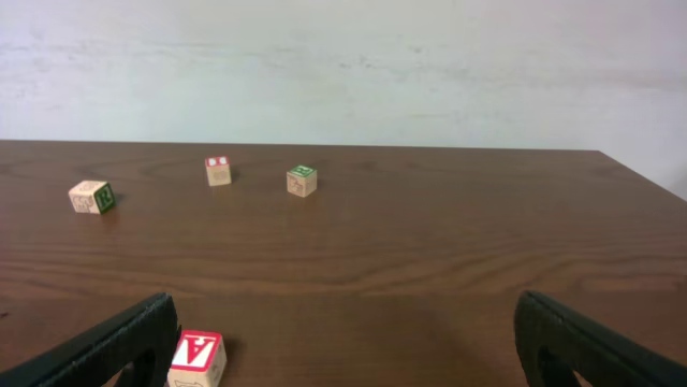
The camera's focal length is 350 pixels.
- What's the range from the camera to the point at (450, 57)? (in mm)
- Roughly 589 mm
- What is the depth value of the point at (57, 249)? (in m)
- Roughly 0.358 m
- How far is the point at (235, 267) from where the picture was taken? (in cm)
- Roughly 34.9 cm
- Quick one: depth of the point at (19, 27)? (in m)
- Roughly 0.541 m
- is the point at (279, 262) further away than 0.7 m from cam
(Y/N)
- N
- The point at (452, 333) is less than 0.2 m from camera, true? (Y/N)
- N
